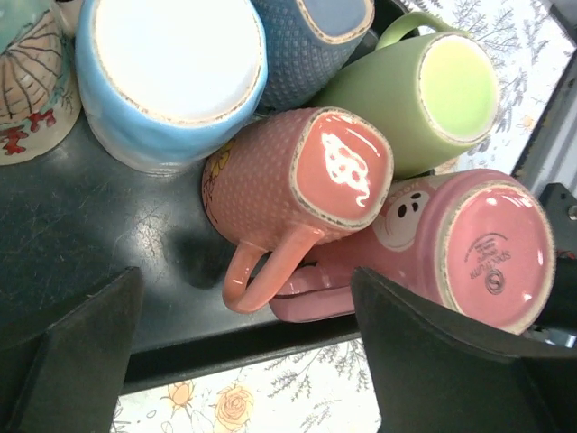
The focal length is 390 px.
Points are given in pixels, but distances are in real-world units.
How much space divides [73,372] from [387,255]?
147 mm

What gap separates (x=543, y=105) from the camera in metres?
0.388

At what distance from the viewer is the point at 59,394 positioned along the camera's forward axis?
0.254 feet

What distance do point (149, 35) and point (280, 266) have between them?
4.49 inches

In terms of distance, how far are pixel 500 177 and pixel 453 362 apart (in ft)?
0.467

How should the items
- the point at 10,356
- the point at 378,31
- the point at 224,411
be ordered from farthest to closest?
the point at 378,31
the point at 224,411
the point at 10,356

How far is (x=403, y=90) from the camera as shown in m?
0.194

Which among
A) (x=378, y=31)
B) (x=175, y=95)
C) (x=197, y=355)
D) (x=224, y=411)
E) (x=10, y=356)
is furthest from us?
(x=378, y=31)

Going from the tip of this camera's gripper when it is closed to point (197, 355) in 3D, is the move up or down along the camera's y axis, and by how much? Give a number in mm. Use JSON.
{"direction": "down", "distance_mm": 64}

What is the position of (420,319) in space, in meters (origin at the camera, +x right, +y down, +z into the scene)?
(0.030, 0.024, 0.092)

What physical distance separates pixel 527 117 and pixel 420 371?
36.9 centimetres

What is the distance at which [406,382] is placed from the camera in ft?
0.323

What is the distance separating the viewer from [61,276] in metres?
0.211

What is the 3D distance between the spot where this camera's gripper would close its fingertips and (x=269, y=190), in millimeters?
41

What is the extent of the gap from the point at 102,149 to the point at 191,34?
103mm

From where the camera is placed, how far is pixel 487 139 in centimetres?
35.6

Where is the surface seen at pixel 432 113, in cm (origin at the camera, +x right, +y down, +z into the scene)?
(6.9, -5.0, 19.4)

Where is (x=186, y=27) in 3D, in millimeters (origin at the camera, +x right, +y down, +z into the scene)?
(-42, -78, 156)

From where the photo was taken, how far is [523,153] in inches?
14.75

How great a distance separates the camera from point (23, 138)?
172 millimetres

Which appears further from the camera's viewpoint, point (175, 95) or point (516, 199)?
point (516, 199)

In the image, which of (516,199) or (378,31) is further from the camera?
(378,31)

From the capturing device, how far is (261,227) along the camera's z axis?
0.643 ft

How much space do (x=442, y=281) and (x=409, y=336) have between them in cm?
8.6

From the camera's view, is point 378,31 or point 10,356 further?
point 378,31

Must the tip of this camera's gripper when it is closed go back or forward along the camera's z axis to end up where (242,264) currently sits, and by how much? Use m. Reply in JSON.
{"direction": "forward", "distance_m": 0.065}

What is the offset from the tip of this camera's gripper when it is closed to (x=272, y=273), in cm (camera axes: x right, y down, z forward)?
(0.7, 0.7, 4.0)
